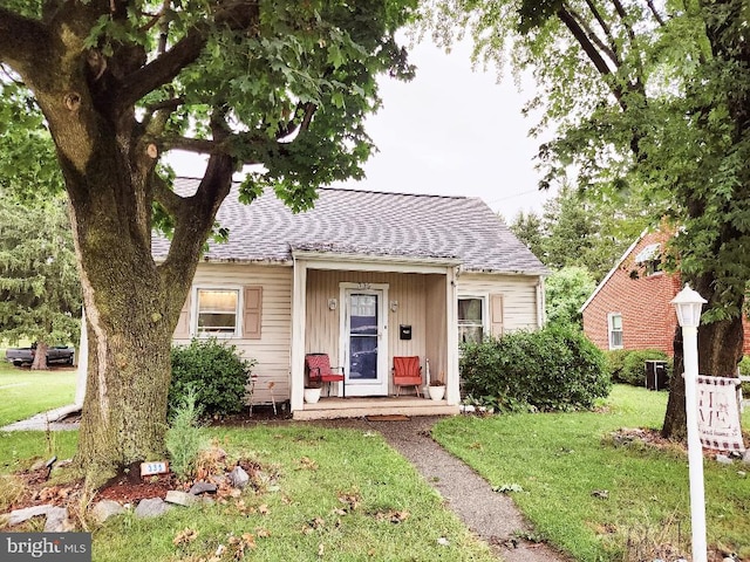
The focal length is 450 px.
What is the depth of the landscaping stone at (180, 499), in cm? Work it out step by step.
Edges: (165, 495), (196, 501)
True span ≈ 28.7 cm
Span in the image = sqrt((196 - 165)^2 + (501 - 495)^2) = 32 px
Depth = focal length * true span / span in the image = 450 * 28.7 / 32 = 403.6 cm
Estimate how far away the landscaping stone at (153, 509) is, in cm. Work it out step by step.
Edges: (134, 510), (171, 506)
True span ≈ 32.6 cm
Span in the image = sqrt((171 - 134)^2 + (510 - 506)^2) = 37 px
Depth = focal length * true span / span in the image = 450 * 32.6 / 37 = 396.5 cm
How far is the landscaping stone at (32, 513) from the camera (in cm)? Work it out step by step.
Edges: (8, 517), (52, 508)
True span ≈ 36.4 cm
Span in the image = sqrt((52 - 8)^2 + (517 - 508)^2) = 45 px
Depth = focal length * true span / span in the image = 450 * 36.4 / 45 = 364.0 cm
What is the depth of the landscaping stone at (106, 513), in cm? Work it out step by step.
Edges: (93, 518), (123, 505)
True span ≈ 28.0 cm
Span in the image = sqrt((123 - 93)^2 + (518 - 505)^2) = 33 px
Depth = focal length * true span / span in the image = 450 * 28.0 / 33 = 381.8 cm
